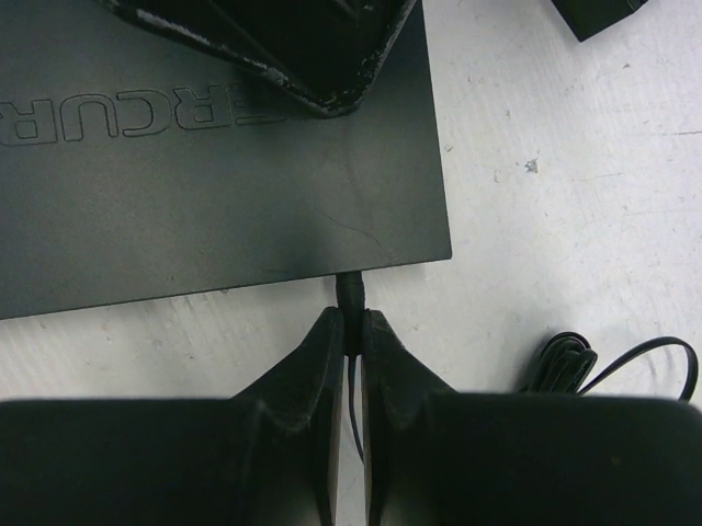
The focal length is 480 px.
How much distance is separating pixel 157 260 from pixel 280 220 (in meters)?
0.033

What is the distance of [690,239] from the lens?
0.178 metres

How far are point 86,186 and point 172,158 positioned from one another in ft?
0.074

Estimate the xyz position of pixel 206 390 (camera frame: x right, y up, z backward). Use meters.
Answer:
(-0.048, -0.043, -0.159)

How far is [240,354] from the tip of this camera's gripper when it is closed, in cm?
4.0

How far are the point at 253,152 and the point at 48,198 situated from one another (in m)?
0.052

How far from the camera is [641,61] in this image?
17.0cm

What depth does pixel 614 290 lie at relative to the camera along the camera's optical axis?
0.175m

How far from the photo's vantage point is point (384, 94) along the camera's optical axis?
0.132 meters

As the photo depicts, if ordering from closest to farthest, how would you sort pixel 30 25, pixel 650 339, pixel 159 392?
pixel 30 25, pixel 159 392, pixel 650 339

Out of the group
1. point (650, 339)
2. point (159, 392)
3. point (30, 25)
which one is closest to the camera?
point (30, 25)

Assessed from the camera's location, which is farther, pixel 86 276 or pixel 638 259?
pixel 638 259

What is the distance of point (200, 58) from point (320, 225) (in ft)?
0.175

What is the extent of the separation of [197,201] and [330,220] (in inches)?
1.39

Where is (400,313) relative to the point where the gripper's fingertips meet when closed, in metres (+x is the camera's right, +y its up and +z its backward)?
(0.017, 0.000, -0.016)

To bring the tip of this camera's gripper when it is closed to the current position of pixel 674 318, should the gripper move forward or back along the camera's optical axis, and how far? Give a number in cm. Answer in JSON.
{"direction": "forward", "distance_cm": 3.0}

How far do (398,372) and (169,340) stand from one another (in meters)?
0.093

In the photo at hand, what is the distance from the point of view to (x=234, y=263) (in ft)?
0.418

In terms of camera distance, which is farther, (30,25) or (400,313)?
(400,313)

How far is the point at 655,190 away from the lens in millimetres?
175

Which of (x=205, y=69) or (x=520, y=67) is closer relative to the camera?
(x=205, y=69)

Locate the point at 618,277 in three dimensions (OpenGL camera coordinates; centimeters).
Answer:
(10.0, -0.6, -17.5)

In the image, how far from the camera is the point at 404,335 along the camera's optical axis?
6.55 inches

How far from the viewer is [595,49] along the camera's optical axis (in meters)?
0.168

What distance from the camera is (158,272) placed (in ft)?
0.408

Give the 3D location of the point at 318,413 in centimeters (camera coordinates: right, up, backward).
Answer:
(-0.5, -2.4, -7.6)

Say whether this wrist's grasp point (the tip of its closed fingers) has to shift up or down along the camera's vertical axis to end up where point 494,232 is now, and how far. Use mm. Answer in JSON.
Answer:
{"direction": "up", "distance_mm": 29}
